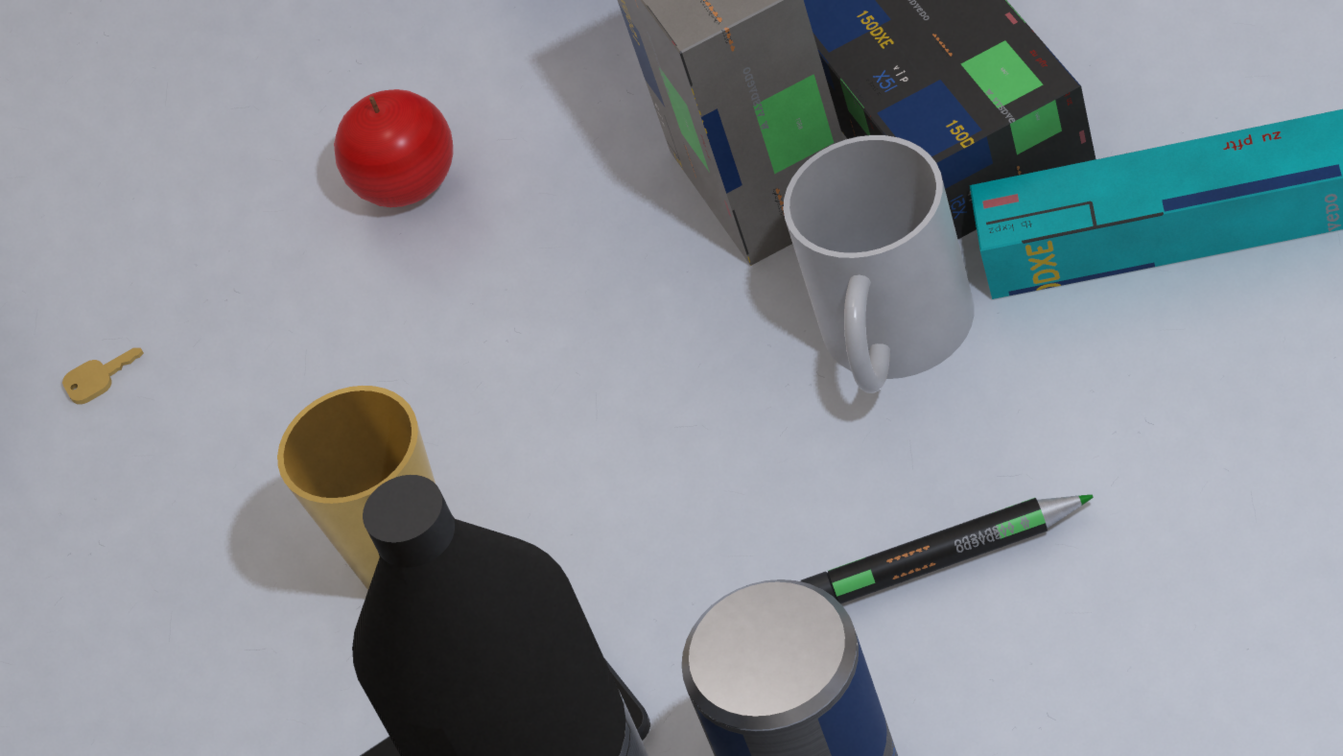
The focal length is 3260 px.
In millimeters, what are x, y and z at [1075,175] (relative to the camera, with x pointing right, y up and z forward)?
(194, 97, 1564)

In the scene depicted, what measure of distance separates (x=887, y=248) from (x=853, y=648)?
22.9cm

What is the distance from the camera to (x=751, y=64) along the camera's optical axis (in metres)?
1.535

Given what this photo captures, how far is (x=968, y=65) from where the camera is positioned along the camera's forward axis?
159.6 cm

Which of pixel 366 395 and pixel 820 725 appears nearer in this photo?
pixel 820 725

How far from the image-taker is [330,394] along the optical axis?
151.2 cm

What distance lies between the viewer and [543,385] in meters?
1.611

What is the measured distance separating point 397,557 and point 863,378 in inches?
15.17

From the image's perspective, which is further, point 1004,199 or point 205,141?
point 205,141

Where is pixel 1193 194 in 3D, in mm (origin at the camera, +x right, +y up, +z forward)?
(246, 87, 1539)

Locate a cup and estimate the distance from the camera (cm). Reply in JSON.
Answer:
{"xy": [350, 462], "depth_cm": 153.9}

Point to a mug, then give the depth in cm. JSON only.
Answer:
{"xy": [893, 285], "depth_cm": 151.0}

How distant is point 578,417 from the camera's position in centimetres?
159.3

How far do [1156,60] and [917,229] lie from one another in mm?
223

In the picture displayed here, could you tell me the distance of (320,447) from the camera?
1.523 metres

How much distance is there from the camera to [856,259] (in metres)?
1.495

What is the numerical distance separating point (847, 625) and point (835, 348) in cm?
24.8

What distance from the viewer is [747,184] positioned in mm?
1588
